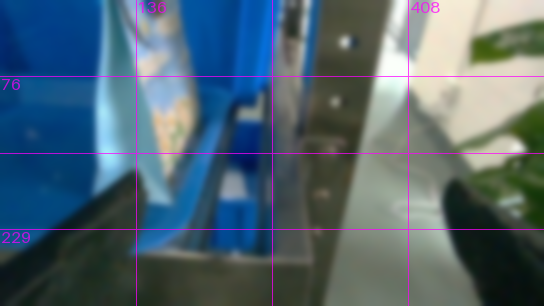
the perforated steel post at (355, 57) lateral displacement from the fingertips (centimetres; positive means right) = 5.4
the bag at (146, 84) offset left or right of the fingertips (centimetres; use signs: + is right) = -8.4
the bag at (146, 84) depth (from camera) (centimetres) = 22.8
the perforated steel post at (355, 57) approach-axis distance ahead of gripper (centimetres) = 16.4
